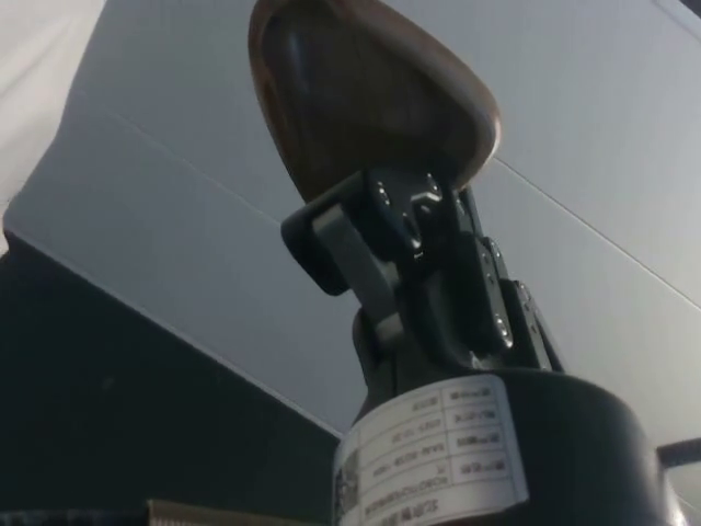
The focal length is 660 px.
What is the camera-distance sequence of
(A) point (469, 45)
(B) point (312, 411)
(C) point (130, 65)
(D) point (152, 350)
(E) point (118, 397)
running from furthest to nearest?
(B) point (312, 411) > (D) point (152, 350) > (E) point (118, 397) > (C) point (130, 65) > (A) point (469, 45)

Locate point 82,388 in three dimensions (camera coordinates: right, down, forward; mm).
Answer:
(-596, 249, 1481)

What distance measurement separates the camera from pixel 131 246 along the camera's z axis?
1582 mm

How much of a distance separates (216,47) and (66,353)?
2.454 feet

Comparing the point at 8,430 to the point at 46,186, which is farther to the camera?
the point at 46,186

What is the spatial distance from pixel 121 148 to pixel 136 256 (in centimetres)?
26.7

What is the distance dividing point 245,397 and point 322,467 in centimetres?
26.5

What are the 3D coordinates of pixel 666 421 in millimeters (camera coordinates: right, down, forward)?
(767, 357, 1644)

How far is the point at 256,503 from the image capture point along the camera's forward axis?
155.6 centimetres

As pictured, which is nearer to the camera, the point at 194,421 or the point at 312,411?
the point at 194,421

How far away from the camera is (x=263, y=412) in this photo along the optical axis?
1.697 m

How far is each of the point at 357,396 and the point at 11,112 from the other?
1.200 m

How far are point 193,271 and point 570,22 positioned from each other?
38.31 inches

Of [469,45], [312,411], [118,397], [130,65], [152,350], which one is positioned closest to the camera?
[469,45]

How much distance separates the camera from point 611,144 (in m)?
1.337

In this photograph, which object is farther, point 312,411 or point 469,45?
point 312,411

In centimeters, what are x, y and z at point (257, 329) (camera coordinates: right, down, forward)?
(-23.6, 13.4, 165.3)

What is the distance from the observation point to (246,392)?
170.1 centimetres

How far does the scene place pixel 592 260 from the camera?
1468 millimetres

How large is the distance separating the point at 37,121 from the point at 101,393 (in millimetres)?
915

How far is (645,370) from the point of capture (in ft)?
5.199

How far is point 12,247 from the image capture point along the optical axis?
1574 mm

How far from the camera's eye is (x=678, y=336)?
1529 millimetres
